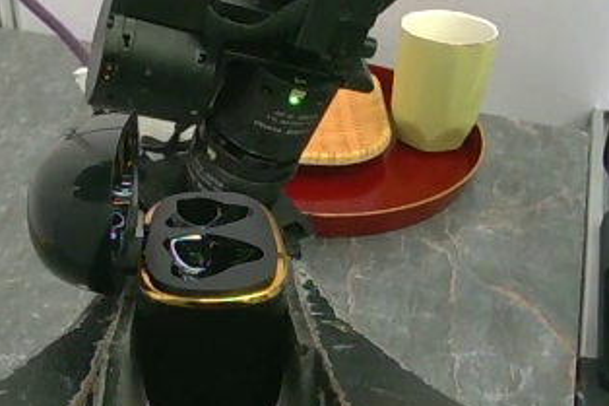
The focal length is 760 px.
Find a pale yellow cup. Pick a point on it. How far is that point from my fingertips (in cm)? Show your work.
Where the fingertips would meet: pixel (218, 281), depth ≈ 14.9 cm
Pale yellow cup: pixel (445, 57), depth ≈ 63.3 cm
Forward = object depth − fingertip depth = 63.3 − 14.9 = 48.4 cm
Right of the fingertips ≈ 18.4 cm
Down from the fingertips ≈ -12.6 cm
Total distance = √(forward² + right² + down²) = √(48.4² + 18.4² + (-12.6)²) = 53.3 cm
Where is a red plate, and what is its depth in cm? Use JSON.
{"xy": [394, 191], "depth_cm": 64.2}
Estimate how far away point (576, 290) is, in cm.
54.3
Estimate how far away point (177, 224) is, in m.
0.136
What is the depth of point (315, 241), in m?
0.590
